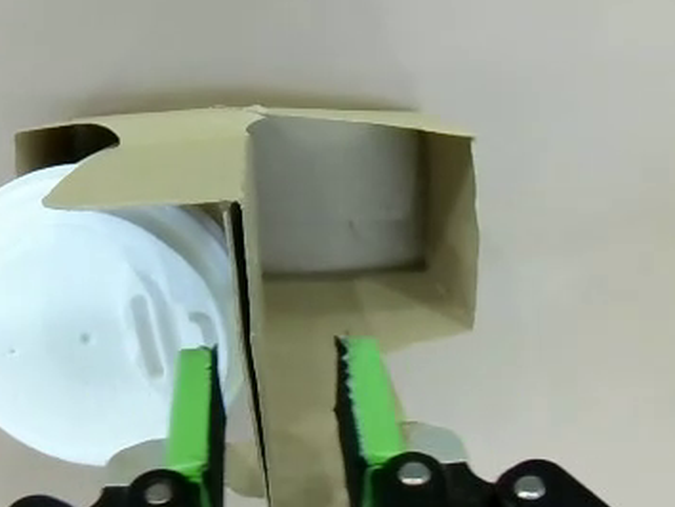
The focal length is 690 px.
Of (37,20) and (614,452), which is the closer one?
(37,20)

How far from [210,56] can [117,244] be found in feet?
0.57

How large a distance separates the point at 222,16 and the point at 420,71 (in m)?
0.10

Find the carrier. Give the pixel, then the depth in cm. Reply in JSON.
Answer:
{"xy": [450, 233], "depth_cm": 32.4}

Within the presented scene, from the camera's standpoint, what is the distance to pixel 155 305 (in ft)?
0.60

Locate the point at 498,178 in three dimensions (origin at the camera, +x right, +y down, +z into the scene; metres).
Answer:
(0.086, -0.039, 0.359)

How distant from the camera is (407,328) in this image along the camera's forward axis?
31.1cm

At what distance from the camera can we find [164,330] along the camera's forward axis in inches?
7.25

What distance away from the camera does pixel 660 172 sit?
369 mm

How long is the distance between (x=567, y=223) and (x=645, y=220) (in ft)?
0.17

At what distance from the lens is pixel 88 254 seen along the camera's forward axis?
179 mm

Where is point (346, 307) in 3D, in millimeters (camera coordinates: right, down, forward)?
(4, 26, 330)

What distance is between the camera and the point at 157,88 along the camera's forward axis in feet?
1.07

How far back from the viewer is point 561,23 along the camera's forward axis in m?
0.34

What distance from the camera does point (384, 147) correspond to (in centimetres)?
34.6

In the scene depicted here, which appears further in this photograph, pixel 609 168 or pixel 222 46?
pixel 609 168

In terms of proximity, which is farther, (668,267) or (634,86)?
(668,267)

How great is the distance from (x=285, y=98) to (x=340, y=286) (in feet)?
0.32
